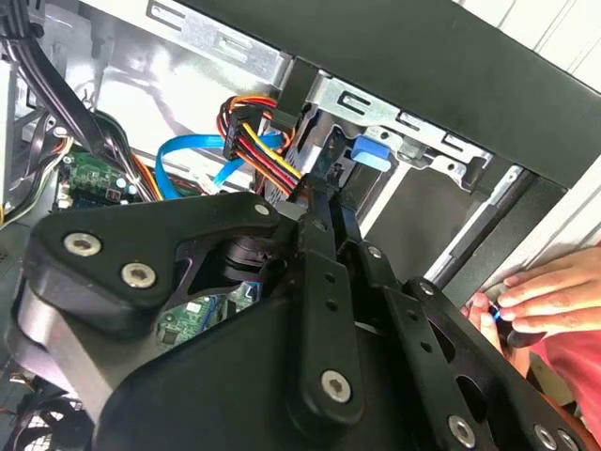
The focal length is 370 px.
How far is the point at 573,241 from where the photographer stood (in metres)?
0.413

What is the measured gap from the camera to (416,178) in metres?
0.262

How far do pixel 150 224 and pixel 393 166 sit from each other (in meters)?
0.119

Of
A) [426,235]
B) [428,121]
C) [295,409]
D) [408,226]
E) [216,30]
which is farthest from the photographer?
[408,226]

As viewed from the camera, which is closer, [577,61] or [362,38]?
[362,38]

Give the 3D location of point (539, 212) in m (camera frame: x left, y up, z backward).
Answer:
(-0.108, 0.005, -0.165)

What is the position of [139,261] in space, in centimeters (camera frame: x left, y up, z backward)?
(3.1, -0.7, -7.2)

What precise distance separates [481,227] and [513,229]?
1.4cm

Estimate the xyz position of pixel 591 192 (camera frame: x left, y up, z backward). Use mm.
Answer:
(-301, 33, -378)

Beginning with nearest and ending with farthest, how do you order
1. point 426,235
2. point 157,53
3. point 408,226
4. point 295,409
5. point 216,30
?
point 295,409
point 216,30
point 426,235
point 408,226
point 157,53

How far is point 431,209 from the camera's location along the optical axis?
0.759 ft

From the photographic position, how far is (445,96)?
0.134 meters

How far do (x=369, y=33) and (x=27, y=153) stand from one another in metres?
0.224

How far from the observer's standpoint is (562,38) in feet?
0.965

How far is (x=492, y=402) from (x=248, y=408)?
2.47 inches

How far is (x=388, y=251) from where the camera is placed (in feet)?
0.887

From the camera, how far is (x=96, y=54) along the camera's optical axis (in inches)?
8.58

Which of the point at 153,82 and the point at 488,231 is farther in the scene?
the point at 153,82

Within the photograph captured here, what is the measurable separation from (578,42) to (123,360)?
0.387 meters

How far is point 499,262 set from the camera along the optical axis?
17.9 cm

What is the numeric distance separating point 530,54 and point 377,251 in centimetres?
8.8

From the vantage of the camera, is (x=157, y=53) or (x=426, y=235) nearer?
(x=426, y=235)

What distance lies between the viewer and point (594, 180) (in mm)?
371
